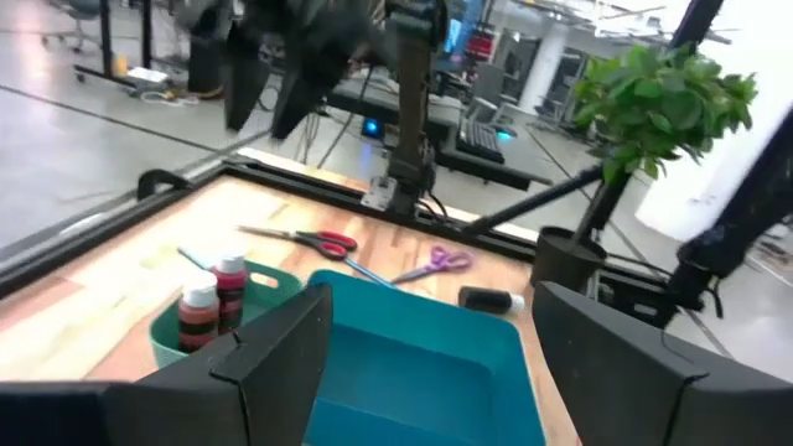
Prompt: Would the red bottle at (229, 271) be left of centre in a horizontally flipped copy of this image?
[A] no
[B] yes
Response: A

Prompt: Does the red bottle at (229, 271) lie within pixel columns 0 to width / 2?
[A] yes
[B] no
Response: A

